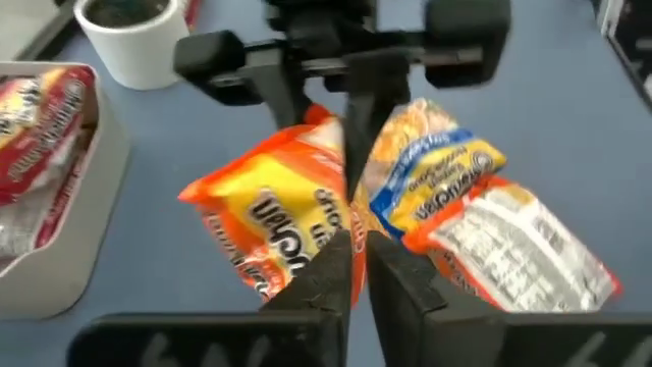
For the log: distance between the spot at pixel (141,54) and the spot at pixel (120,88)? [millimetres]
The distance from the spot at pixel (141,54) to the spot at pixel (120,88) is 61 millimetres.

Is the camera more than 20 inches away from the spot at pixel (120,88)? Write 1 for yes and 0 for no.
0

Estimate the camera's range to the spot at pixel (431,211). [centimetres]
The spot at pixel (431,211) appears at a camera distance of 29 centimetres.

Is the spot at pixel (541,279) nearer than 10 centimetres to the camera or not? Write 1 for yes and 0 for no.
0

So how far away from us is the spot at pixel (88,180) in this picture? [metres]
In camera coordinates, the spot at pixel (88,180) has a depth of 0.26 metres.

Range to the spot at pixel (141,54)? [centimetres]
The estimated depth of the spot at pixel (141,54) from the camera is 34 centimetres.

